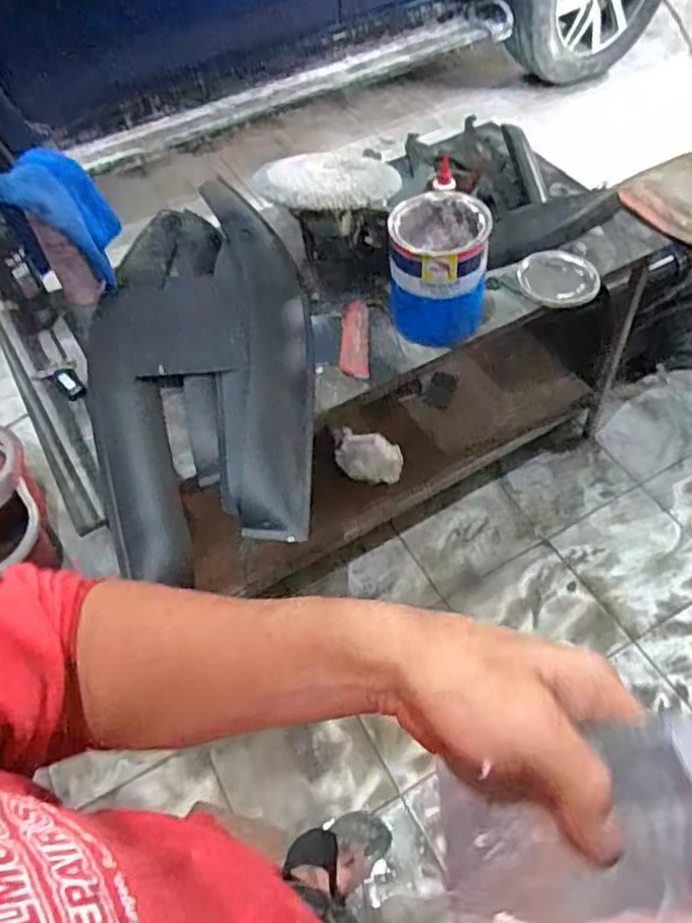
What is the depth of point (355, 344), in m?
1.21
